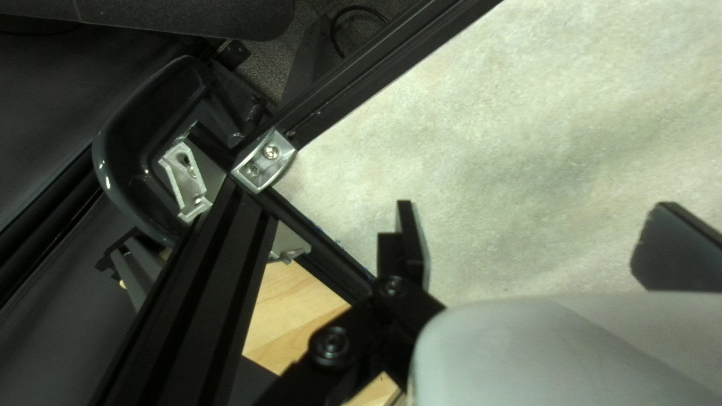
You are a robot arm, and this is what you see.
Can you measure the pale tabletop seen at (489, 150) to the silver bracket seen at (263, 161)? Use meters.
~0.129 meters.
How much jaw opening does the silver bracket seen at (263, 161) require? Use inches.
~0.8 inches.
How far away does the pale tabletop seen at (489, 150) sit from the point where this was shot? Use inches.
~9.1 inches.
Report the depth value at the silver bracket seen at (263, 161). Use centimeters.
~22.6 centimeters.
